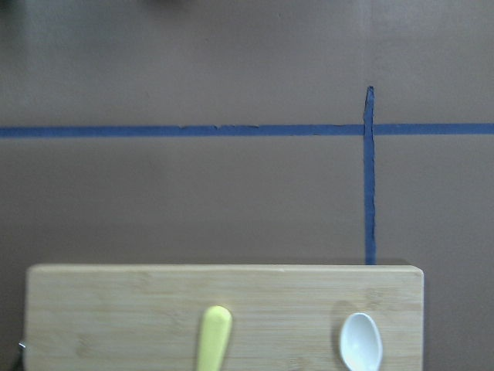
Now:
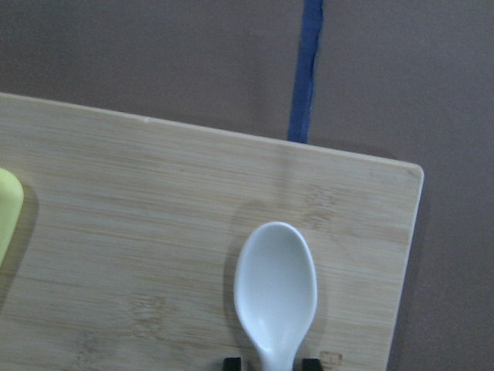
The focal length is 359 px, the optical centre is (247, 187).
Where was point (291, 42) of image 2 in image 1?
[360, 223]
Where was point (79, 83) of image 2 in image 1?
[255, 260]
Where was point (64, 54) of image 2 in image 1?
[245, 246]
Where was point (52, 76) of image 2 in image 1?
[241, 258]
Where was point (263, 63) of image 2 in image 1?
[348, 236]
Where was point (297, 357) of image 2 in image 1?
out of view
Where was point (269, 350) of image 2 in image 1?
out of view
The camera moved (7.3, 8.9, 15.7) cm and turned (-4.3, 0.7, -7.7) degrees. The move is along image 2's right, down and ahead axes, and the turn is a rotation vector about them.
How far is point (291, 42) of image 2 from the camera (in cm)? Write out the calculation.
In image 1: (360, 223)
Lens distortion: small
Without the rotation = (360, 223) rotated by (4.3, -0.7, 7.7) degrees = (351, 210)
Shift in y = 210 - 42 = 168 px
Pixels from centre = 210 - 187 = 23 px
Depth = (focal length × move down - pixels from centre × move ahead) / shift = (359 × 8.9 - 23 × 15.7) / 168 = (3195.1 - 361.1) / 168 = 2834 / 168 = 16.9 cm
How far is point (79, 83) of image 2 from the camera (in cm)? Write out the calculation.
In image 1: (255, 260)
Lens distortion: small
Without the rotation = (255, 260) rotated by (4.3, -0.7, 7.7) degrees = (243, 233)
Shift in x = 243 - 79 = 164 px
Pixels from centre = 243 - 247 = -4 px
Depth = (focal length × move right - pixels from centre × move ahead) / shift = (359 × 7.3 - (-4) × 15.7) / 164 = (2620.7 - (-62.8)) / 164 = 2683.5 / 164 = 16.4 cm
